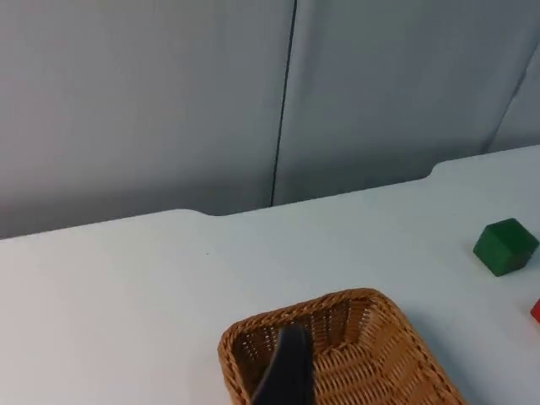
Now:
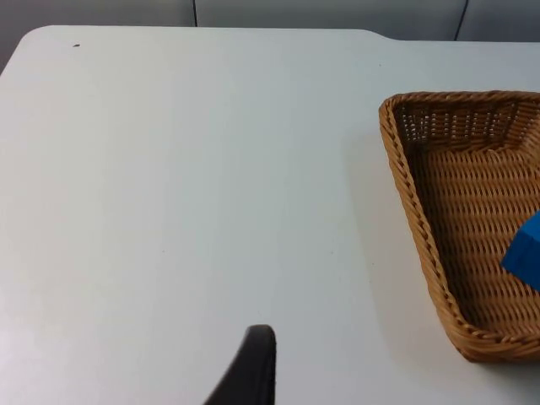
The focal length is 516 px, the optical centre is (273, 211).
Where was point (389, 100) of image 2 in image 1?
[226, 336]
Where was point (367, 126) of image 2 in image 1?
[207, 343]
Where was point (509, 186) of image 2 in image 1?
[359, 392]
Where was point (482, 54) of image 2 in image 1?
[301, 218]
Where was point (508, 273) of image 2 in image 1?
out of view
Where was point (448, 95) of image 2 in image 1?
[283, 313]
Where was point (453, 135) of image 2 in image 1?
hidden
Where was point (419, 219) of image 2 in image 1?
out of view
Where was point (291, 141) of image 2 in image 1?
[126, 390]
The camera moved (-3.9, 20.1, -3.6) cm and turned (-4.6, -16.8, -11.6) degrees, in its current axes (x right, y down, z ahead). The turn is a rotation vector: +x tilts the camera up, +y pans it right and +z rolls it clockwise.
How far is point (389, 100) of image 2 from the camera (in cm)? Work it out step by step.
Match in image 1: (226, 336)
Lens distortion: small
With the camera's turn undone = (226, 336) rotated by (4.6, 16.8, 11.6) degrees = (357, 297)
Parallax in y = 297 - 100 = 197 px
Pixels from centre = 297 - 211 = 86 px
Depth = (focal length * move down - pixels from centre * move ahead) / parallax = (516 * 20.1 - 86 * (-3.6)) / 197 = (10371.6 - (-309.6)) / 197 = 10681.2 / 197 = 54.2 cm
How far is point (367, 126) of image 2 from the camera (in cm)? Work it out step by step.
Match in image 1: (207, 343)
Lens distortion: small
With the camera's turn undone = (207, 343) rotated by (4.6, 16.8, 11.6) degrees = (338, 299)
Parallax in y = 299 - 126 = 173 px
Pixels from centre = 299 - 211 = 88 px
Depth = (focal length * move down - pixels from centre * move ahead) / parallax = (516 * 20.1 - 88 * (-3.6)) / 173 = (10371.6 - (-316.8)) / 173 = 10688.4 / 173 = 61.8 cm
